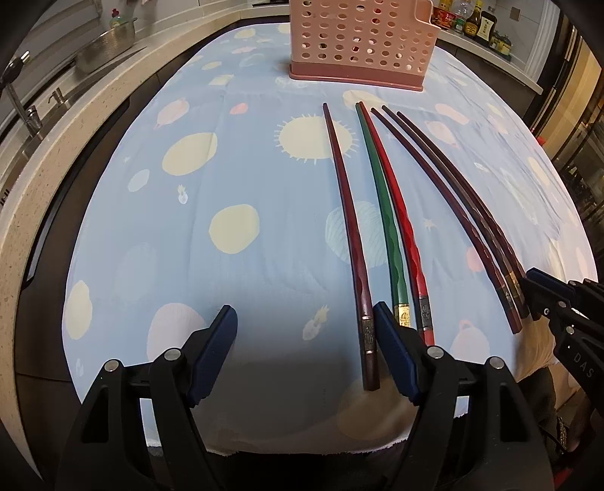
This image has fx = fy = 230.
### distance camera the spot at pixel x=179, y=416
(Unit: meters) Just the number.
0.045

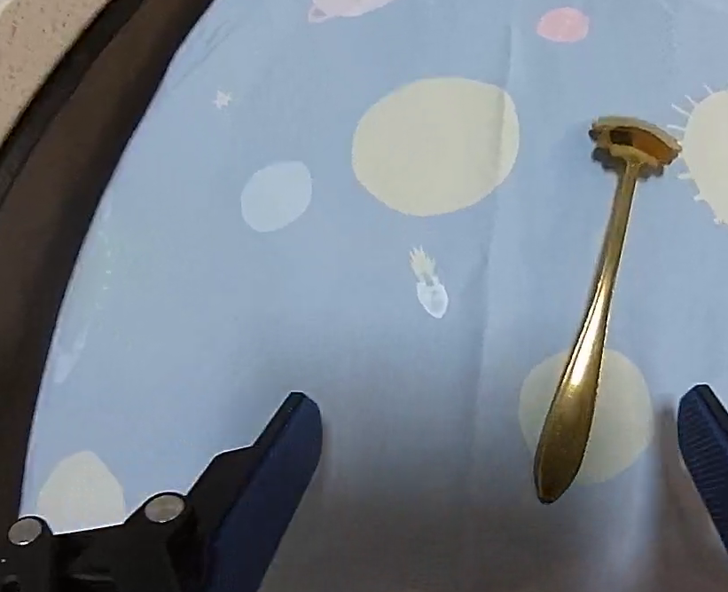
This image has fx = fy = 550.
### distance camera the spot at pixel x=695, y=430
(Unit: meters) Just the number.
0.097

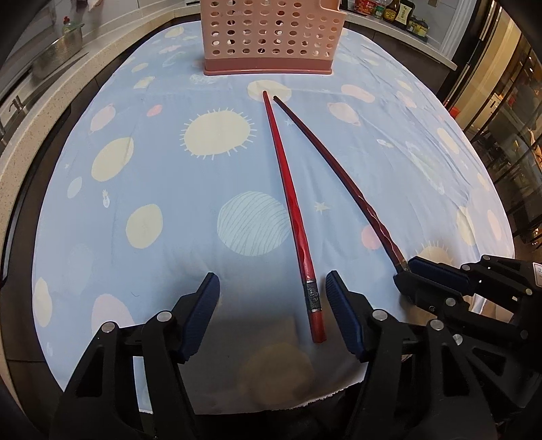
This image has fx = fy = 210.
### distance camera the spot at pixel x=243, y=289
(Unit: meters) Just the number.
0.119

